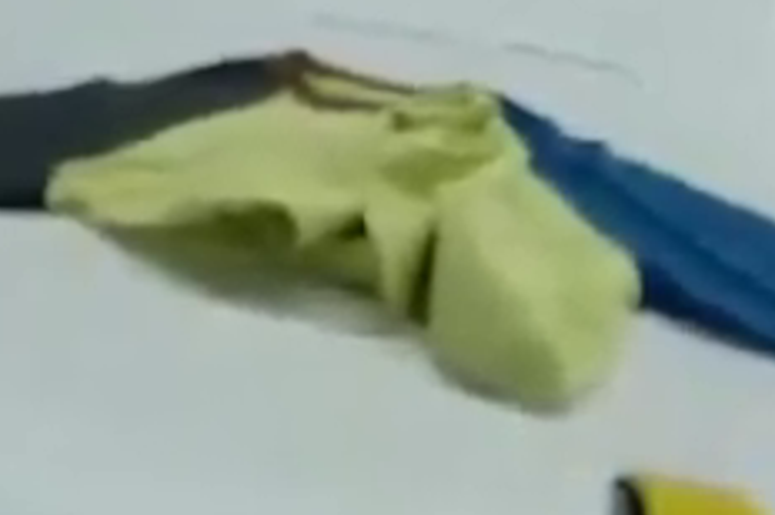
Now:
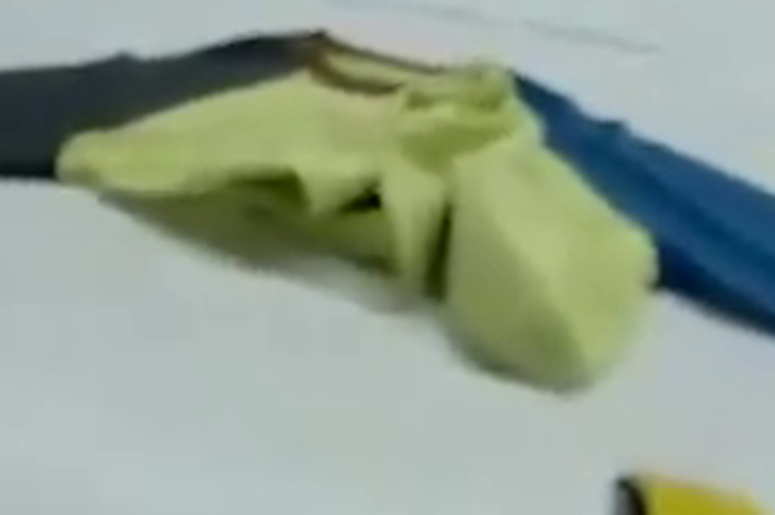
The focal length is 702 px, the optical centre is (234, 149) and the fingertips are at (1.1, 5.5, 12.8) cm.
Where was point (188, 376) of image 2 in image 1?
[179, 407]
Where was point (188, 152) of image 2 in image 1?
[175, 183]
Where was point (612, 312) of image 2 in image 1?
[596, 333]
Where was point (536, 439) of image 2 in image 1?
[521, 459]
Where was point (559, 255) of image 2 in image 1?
[543, 279]
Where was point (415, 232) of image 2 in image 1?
[400, 258]
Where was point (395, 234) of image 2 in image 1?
[380, 261]
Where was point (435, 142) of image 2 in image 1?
[419, 168]
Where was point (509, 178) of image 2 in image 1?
[492, 204]
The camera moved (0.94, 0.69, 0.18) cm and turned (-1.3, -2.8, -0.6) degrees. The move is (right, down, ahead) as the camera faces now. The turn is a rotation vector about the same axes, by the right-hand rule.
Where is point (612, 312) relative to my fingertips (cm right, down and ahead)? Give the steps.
In image 1: (596, 333)
Lens distortion: too large to triangulate
Estimated depth: about 27.3 cm
Right of the camera: about 16.8 cm
Down from the camera: about 7.2 cm
Offset = (right, down, depth) - fingertips = (16.8, 7.2, 27.3) - (1.1, 5.5, 12.8) = (15.7, 1.7, 14.5) cm
Between the fingers? no
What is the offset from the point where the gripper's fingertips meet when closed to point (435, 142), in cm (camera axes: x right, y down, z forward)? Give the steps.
In image 1: (419, 168)
Lens distortion: too large to triangulate
Estimated depth: about 33.0 cm
Right of the camera: about 9.8 cm
Down from the camera: about -0.4 cm
Offset = (right, down, depth) - fingertips = (9.8, -0.4, 33.0) - (1.1, 5.5, 12.8) = (8.7, -5.9, 20.2) cm
Between the fingers? no
